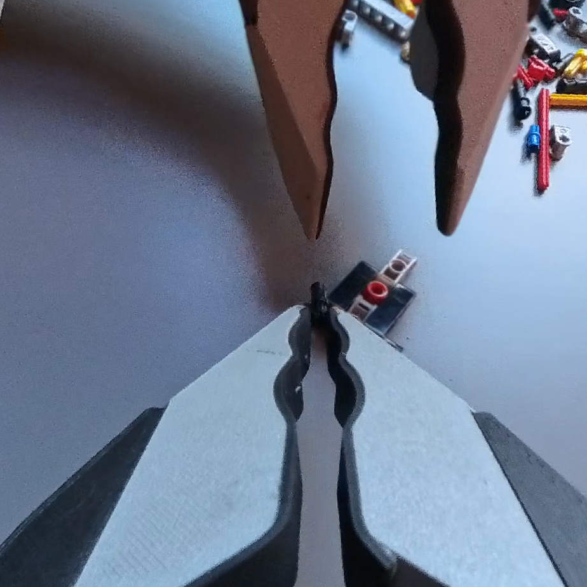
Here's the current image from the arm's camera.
Input: Is it the surface at column 520, row 115 or the surface at column 65, row 364 that's closer to the camera? Reply in plain English.
Output: Of the surface at column 520, row 115 and the surface at column 65, row 364, the shallower in depth is the surface at column 65, row 364.
Input: What distance separates the surface at column 238, row 183 from the camera? Reply in plain English.
Output: From the viewpoint of this photo, the surface at column 238, row 183 is 22.7 centimetres away.
Input: What's the z-distance of the surface at column 25, row 183 from the camera? Reply in plain English.
Output: The surface at column 25, row 183 has a depth from the camera of 22.2 centimetres.
Input: Can you measure the surface at column 65, row 364 to the surface at column 98, row 355? Reply in plain English.
Output: The actual distance between the surface at column 65, row 364 and the surface at column 98, row 355 is close to 1.1 centimetres.
Input: Please tell me the depth of the surface at column 410, row 467 as seen from the camera. Reply in plain English.
Output: From the lens, the surface at column 410, row 467 is about 7.9 centimetres away.
Input: Estimate how far from the lens the surface at column 119, row 165 is. Reply in plain English.
Output: The range from the camera to the surface at column 119, row 165 is 22.9 centimetres.
